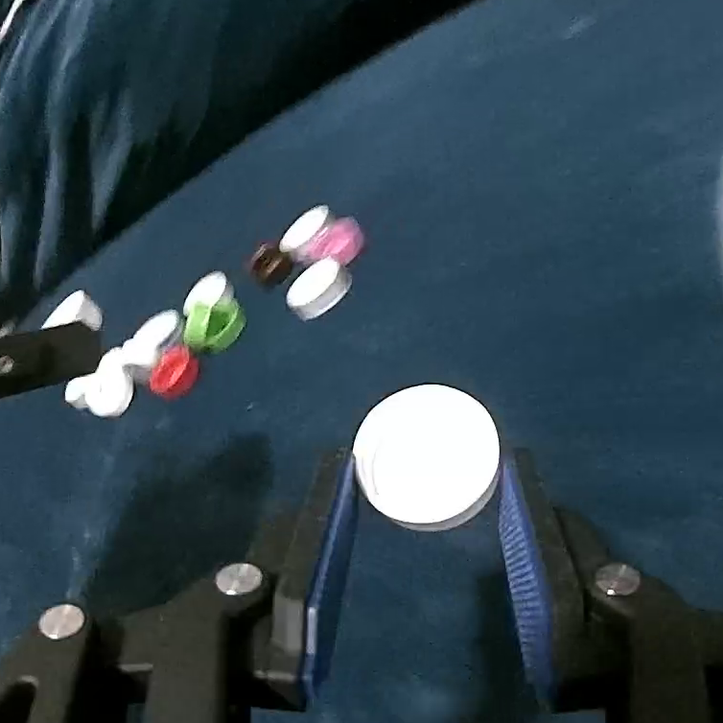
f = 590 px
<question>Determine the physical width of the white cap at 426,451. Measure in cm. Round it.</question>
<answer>approximately 3 cm</answer>
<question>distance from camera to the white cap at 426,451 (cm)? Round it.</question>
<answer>approximately 12 cm</answer>
